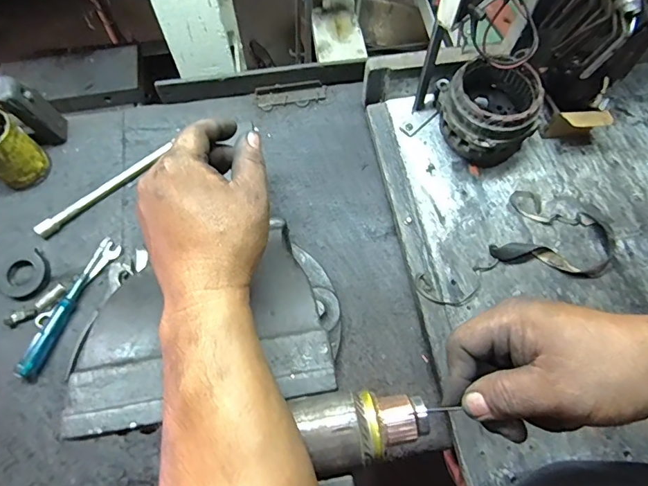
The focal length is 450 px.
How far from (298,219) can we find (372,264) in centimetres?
13.3

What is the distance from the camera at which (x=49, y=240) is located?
68.0 centimetres

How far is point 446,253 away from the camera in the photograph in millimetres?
641

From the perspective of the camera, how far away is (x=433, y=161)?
27.30 inches

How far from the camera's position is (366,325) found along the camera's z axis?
2.095ft

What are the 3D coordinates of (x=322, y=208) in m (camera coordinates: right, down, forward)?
(-0.002, -0.055, 0.706)

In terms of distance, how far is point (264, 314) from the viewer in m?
0.384

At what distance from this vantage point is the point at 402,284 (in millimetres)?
659

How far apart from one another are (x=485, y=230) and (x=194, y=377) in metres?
0.494

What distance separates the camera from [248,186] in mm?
319

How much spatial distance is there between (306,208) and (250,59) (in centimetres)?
137.1

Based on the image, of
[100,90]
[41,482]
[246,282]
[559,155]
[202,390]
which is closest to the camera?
[202,390]

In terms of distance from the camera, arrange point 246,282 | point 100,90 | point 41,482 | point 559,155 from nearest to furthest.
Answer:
1. point 246,282
2. point 41,482
3. point 559,155
4. point 100,90

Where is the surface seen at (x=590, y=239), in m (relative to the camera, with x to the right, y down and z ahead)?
(0.379, -0.007, 0.644)

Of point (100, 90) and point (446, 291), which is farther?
point (100, 90)

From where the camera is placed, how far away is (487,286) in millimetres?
622

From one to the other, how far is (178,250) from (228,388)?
9.3 cm

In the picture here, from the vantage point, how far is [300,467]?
286 millimetres

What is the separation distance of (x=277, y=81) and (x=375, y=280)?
0.378 m

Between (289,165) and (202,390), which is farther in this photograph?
(289,165)

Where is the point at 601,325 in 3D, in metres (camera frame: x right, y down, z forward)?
(0.164, 0.047, 0.272)

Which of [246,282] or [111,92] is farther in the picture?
[111,92]

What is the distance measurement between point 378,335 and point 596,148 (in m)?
0.455
